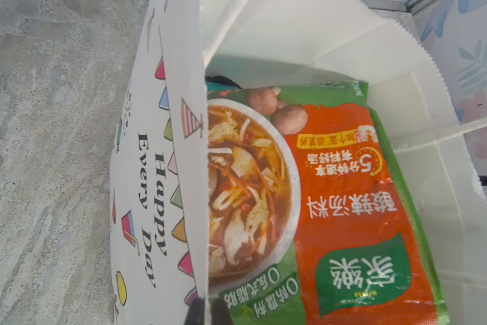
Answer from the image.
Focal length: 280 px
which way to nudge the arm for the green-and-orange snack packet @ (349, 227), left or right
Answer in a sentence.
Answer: For alignment with the green-and-orange snack packet @ (349, 227), the direction of travel is right.
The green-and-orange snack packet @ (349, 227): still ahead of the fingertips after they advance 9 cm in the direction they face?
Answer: no
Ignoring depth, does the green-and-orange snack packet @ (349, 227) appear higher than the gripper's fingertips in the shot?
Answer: Yes.
